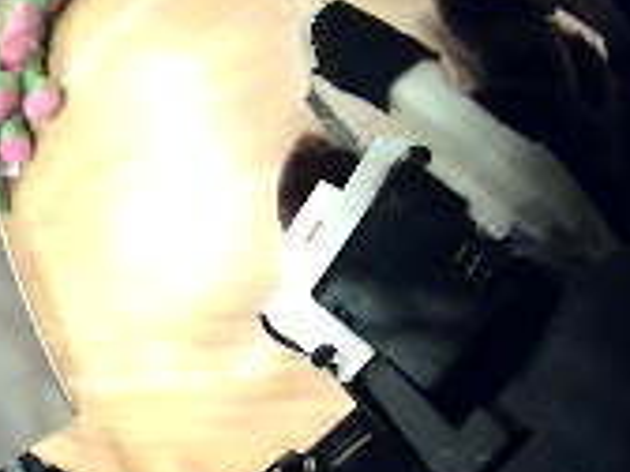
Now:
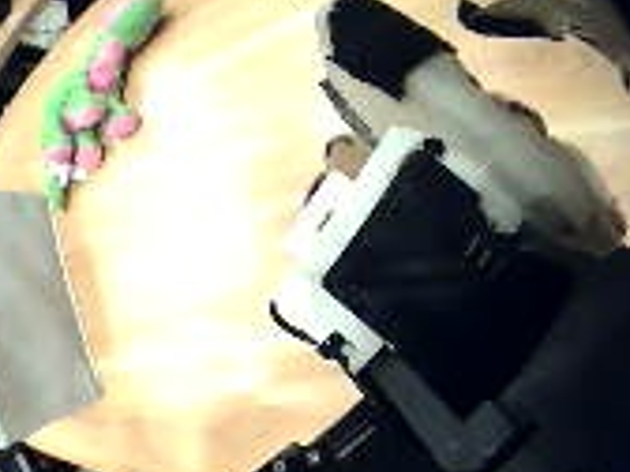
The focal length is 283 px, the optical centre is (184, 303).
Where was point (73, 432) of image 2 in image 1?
[58, 448]
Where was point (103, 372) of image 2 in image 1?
[74, 392]
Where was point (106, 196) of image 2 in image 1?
[45, 194]
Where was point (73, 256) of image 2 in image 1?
[24, 267]
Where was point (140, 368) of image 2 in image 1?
[108, 391]
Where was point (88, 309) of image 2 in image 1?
[48, 325]
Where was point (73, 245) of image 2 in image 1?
[22, 254]
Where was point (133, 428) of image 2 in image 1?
[116, 444]
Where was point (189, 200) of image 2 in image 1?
[128, 189]
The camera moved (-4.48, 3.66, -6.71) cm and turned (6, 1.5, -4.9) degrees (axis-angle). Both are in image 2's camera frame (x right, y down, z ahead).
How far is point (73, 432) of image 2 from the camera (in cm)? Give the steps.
Same point in image 1: (58, 448)
Lens distortion: too large to triangulate
Depth ≈ 49.8 cm
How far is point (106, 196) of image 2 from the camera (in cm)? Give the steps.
Same point in image 1: (45, 194)
Lens distortion: too large to triangulate
Depth ≈ 33.3 cm
